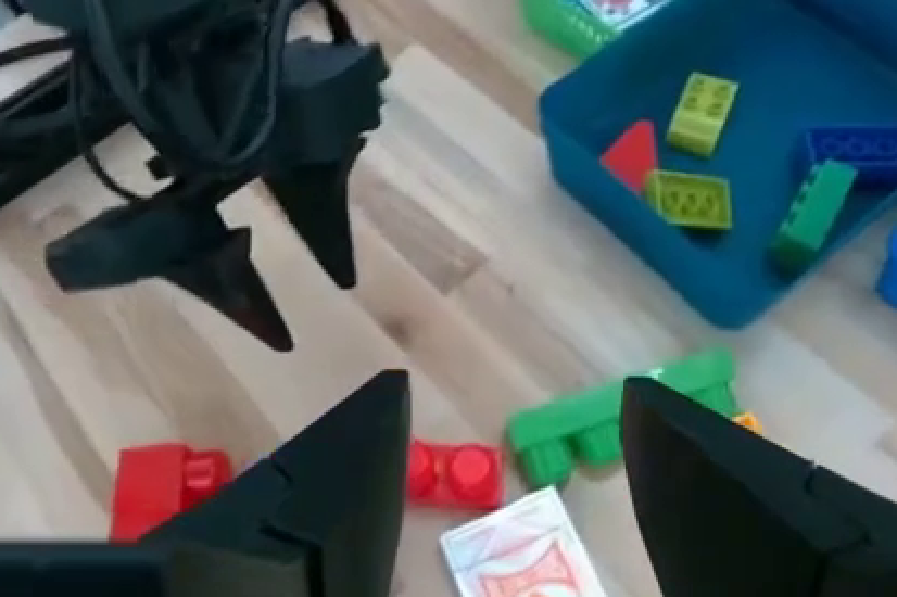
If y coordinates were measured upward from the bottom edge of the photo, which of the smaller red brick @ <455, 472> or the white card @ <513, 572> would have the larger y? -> The smaller red brick.
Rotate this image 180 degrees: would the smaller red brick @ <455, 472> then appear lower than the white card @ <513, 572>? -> Yes.
